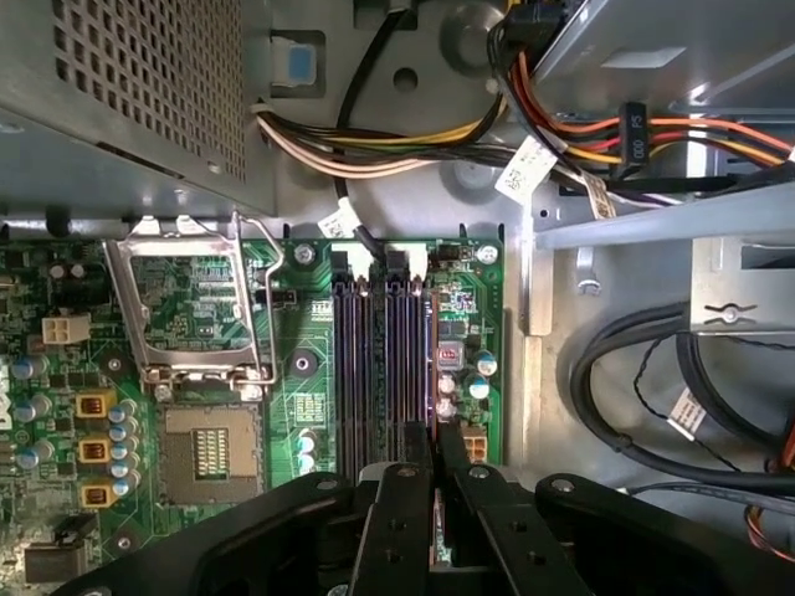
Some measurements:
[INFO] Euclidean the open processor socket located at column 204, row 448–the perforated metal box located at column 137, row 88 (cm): 14.9
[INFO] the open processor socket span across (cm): 4.0
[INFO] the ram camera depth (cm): 19.2
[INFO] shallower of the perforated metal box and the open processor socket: perforated metal box
